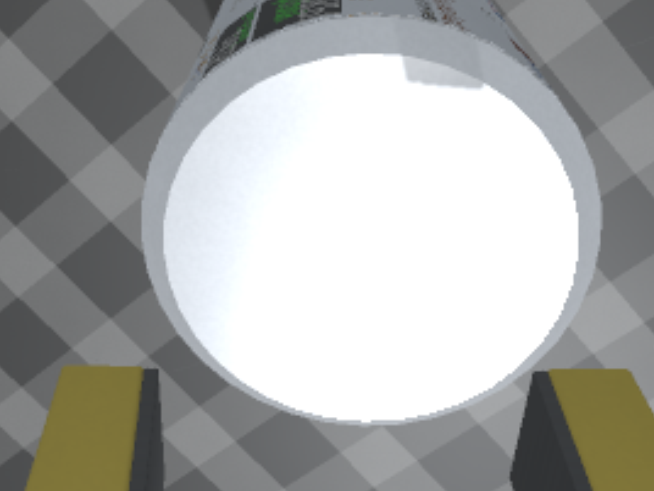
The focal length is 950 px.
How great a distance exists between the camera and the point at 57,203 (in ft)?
0.878

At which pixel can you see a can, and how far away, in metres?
(367, 181), 0.131 metres

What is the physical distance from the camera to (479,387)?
14.6cm

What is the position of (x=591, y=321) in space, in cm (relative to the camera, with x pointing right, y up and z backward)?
(7.5, -2.1, -28.4)

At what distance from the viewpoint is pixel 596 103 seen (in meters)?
0.254

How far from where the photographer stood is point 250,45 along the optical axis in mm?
127

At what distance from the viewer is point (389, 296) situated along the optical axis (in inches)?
5.49

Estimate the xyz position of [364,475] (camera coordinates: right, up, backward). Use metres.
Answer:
(0.011, -0.072, -0.310)

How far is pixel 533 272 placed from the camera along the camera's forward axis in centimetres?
13.8

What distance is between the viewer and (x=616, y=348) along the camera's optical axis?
28.8 centimetres

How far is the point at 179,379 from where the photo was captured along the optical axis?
29.5cm
